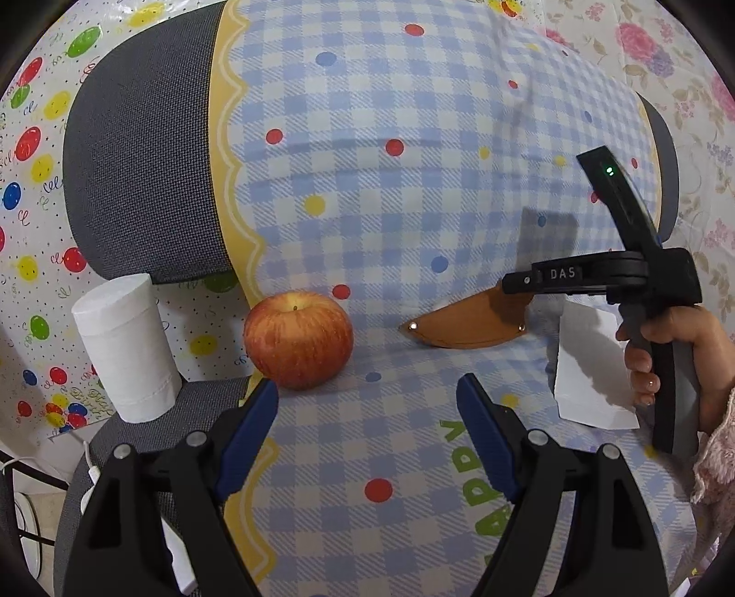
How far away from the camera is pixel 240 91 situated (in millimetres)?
142

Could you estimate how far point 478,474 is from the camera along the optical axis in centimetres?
13.5

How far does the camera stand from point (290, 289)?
0.228m

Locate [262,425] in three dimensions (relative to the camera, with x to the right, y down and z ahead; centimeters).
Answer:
(-3.7, 4.1, 9.0)

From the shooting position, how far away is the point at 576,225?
24.0cm

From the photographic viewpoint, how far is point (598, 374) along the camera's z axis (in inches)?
7.03

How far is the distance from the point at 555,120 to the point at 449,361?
0.261 meters

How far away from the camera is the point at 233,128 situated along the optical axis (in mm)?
152

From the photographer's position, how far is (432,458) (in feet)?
0.493

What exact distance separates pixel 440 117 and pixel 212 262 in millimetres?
205

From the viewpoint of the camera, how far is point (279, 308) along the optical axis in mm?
196

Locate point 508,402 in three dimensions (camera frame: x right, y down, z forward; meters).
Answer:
(0.098, 0.064, 0.171)

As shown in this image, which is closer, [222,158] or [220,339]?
[222,158]

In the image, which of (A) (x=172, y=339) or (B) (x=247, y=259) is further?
(A) (x=172, y=339)

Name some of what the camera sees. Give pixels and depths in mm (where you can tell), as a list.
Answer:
- torn white paper [592, 372]: 183 mm
- white paper roll [123, 348]
- red apple [299, 340]: 181 mm
- white cable [88, 463]
- brown leather sheath [464, 326]: 238 mm
- checked cloth [413, 206]: 198 mm

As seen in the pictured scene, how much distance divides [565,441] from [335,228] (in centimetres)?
21.8

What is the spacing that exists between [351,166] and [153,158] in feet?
0.505

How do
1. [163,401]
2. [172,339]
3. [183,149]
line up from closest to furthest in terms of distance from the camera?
[183,149]
[163,401]
[172,339]
